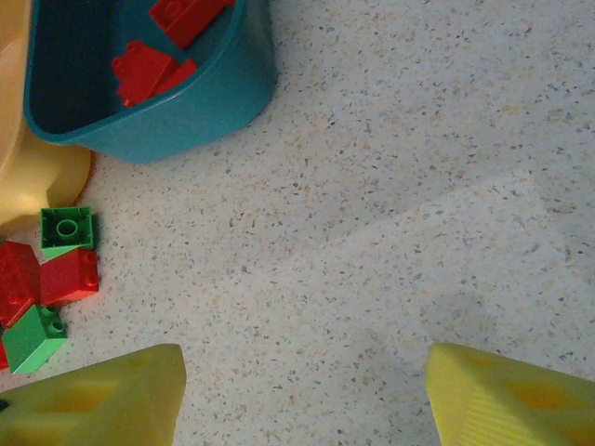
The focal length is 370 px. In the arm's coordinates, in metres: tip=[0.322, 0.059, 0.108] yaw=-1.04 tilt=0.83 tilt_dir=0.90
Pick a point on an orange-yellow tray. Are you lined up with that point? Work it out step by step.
Orange-yellow tray: at (37, 186)
Spot straight below the gripper: (376, 350)
Error right in the picture ≈ -0.220 m
Error up in the picture ≈ 0.108 m
Picture right, in the arm's axes = (cos(yaw), sin(yaw)) = (cos(-1.04), sin(-1.04)) = (0.506, -0.862)
Picture up, in the arm's axes = (-sin(yaw), cos(yaw)) = (0.862, 0.506)
Move = error right * picture right + error up * picture up = -0.220 * (0.506, -0.862) + 0.108 * (0.862, 0.506) = (-0.018, 0.244) m
Goal = tip + move = (0.322, 0.059) + (-0.018, 0.244) = (0.304, 0.303) m
Length of the move = sqrt((-0.018)^2 + 0.244^2) = 0.245 m
Lined up (within 0.02 m)? 0.245 >= 0.02, so no
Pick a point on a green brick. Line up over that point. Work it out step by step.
Green brick: at (68, 229)
Spot straight below the gripper: (376, 350)
Error right in the picture ≈ -0.216 m
Error up in the picture ≈ 0.083 m
Picture right, in the arm's axes = (cos(yaw), sin(yaw)) = (cos(-1.04), sin(-1.04)) = (0.506, -0.862)
Picture up, in the arm's axes = (-sin(yaw), cos(yaw)) = (0.862, 0.506)
Move = error right * picture right + error up * picture up = -0.216 * (0.506, -0.862) + 0.083 * (0.862, 0.506) = (-0.038, 0.228) m
Goal = tip + move = (0.322, 0.059) + (-0.038, 0.228) = (0.284, 0.287) m
Length of the move = sqrt((-0.038)^2 + 0.228^2) = 0.231 m
Lined up before the move (within 0.02 m)? 0.231 >= 0.02, so no
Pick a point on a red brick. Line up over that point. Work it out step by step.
Red brick: at (65, 277)
Spot straight below the gripper: (376, 350)
Error right in the picture ≈ -0.211 m
Error up in the picture ≈ 0.047 m
Picture right, in the arm's axes = (cos(yaw), sin(yaw)) = (cos(-1.04), sin(-1.04)) = (0.506, -0.862)
Picture up, in the arm's axes = (-sin(yaw), cos(yaw)) = (0.862, 0.506)
Move = error right * picture right + error up * picture up = -0.211 * (0.506, -0.862) + 0.047 * (0.862, 0.506) = (-0.066, 0.206) m
Goal = tip + move = (0.322, 0.059) + (-0.066, 0.206) = (0.256, 0.265) m
Length of the move = sqrt((-0.066)^2 + 0.206^2) = 0.216 m
Lined up before the move (within 0.02 m)? 0.216 >= 0.02, so no
